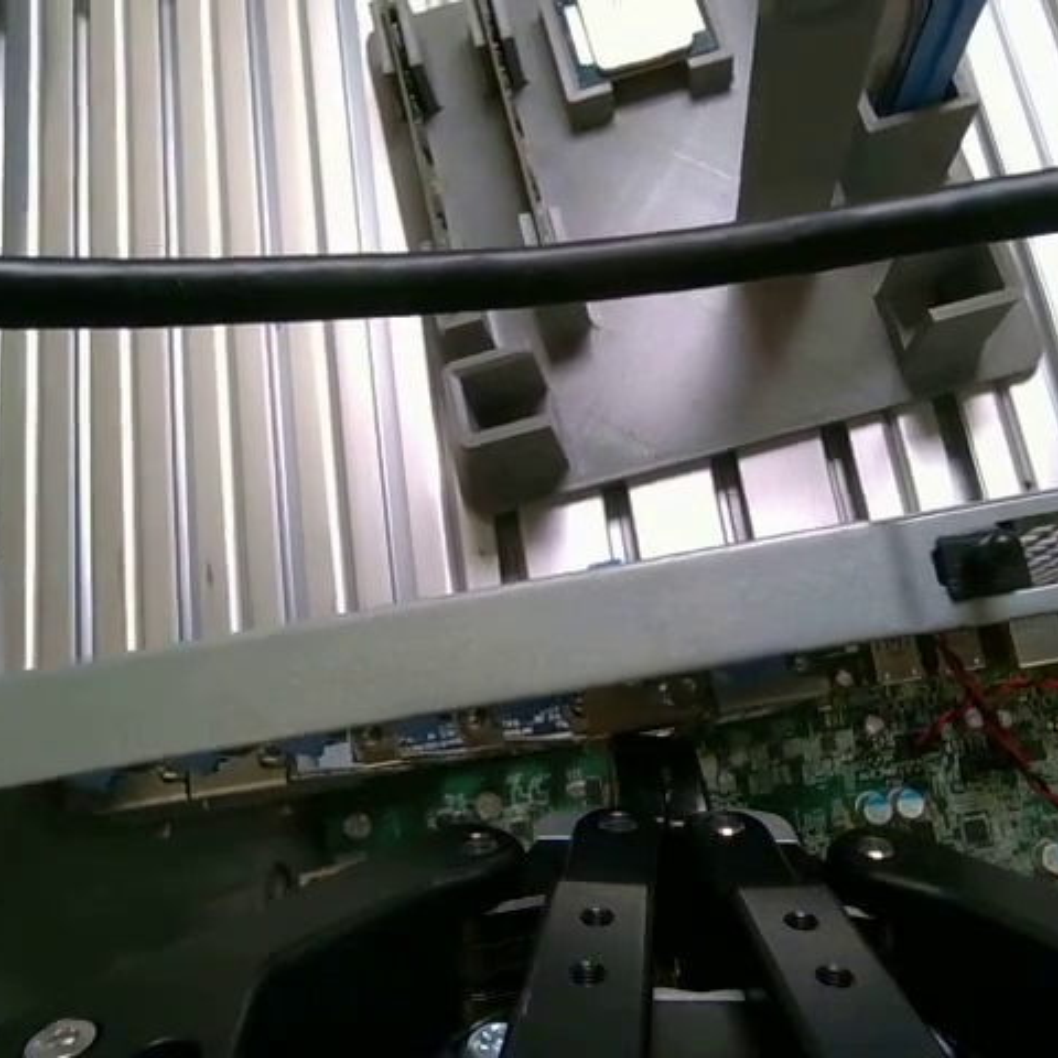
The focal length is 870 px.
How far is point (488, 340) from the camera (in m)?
0.310
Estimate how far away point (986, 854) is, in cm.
24.7
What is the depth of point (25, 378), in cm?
34.4
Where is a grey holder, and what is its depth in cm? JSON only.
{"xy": [505, 441], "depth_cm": 27.6}
